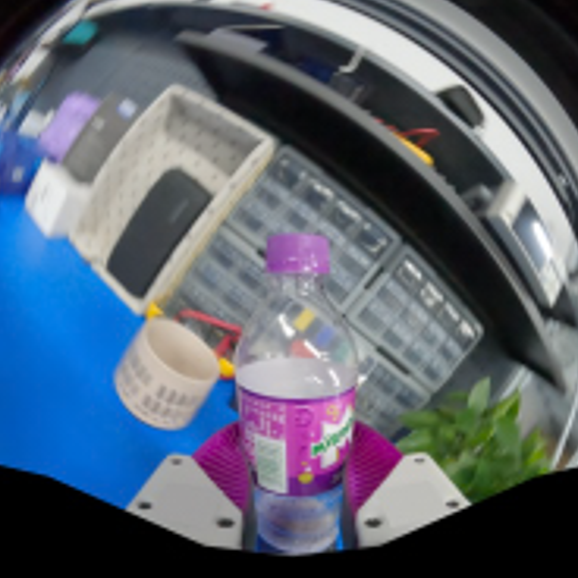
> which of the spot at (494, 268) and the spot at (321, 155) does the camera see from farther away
the spot at (321, 155)
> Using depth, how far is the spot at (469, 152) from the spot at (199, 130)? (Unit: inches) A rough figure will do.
22 inches
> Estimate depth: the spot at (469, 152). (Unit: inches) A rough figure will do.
17 inches
